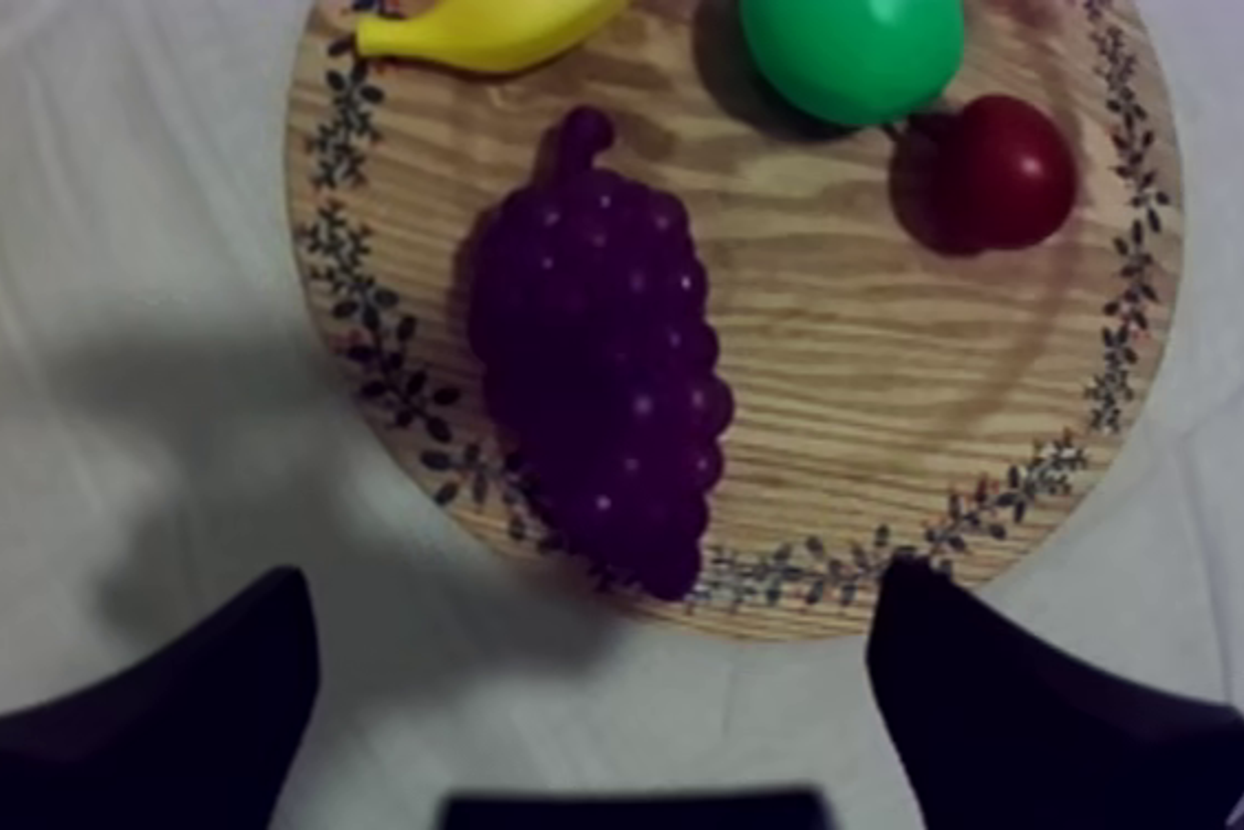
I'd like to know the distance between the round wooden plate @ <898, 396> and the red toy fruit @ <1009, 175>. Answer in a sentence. A string stretched from the round wooden plate @ <898, 396> to the red toy fruit @ <1009, 175> would measure 8.4 centimetres.
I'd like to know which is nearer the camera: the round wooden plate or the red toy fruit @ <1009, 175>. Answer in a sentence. The nearer to the camera, of the round wooden plate and the red toy fruit @ <1009, 175>, is the red toy fruit.
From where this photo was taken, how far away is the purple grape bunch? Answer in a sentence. The purple grape bunch appears at a camera distance of 21.4 centimetres.
